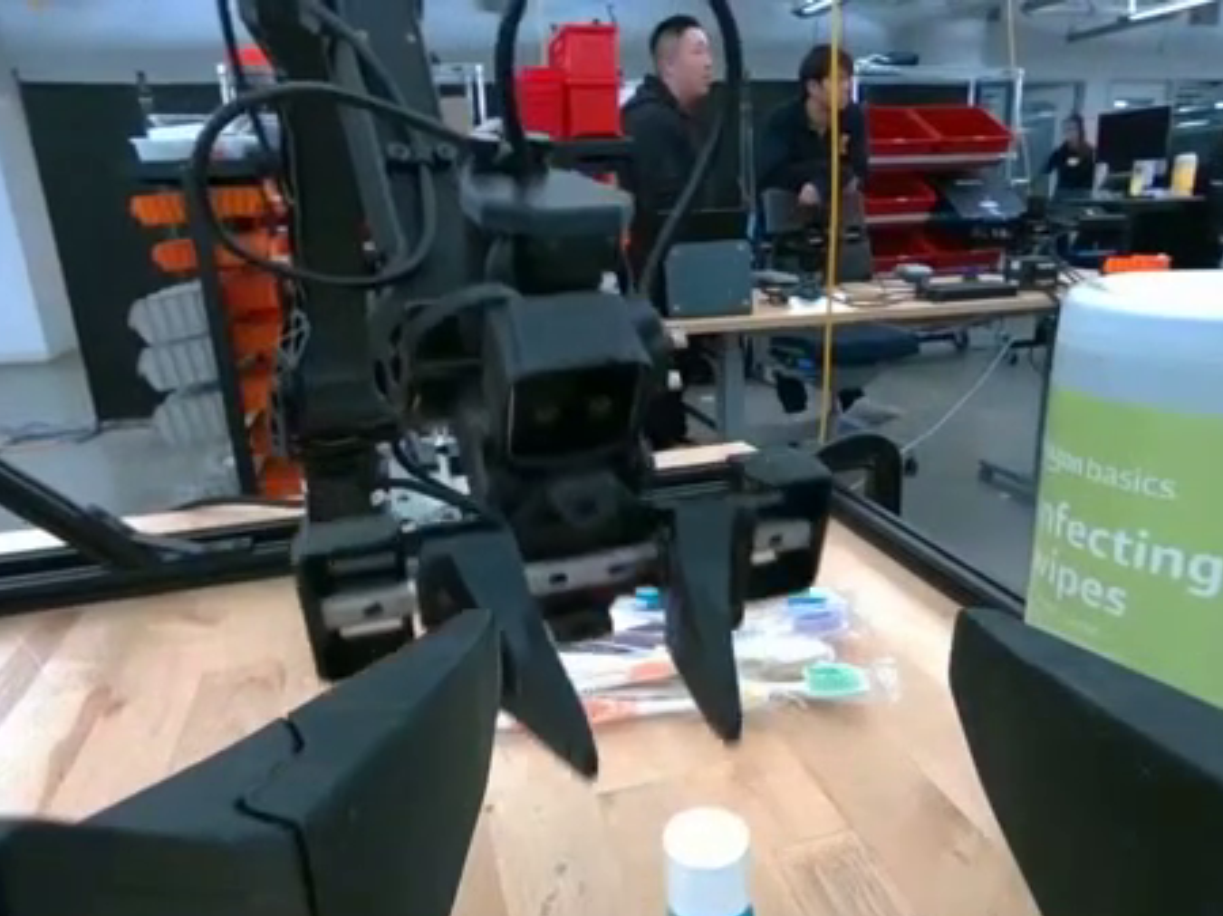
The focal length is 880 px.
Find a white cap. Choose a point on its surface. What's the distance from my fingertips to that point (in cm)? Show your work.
Where the fingertips would meet: at (720, 646), depth ≈ 10.9 cm
White cap: at (705, 838), depth ≈ 22.8 cm
Forward = object depth − fingertip depth = 22.8 − 10.9 = 11.9 cm
Right of the fingertips ≈ 0.8 cm
Down from the fingertips ≈ 7.0 cm
Distance = √(forward² + right² + down²) = √(11.9² + 0.8² + 7.0²) = 13.8 cm
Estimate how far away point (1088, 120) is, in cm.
482.5
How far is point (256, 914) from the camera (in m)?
0.053
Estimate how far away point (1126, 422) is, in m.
0.259
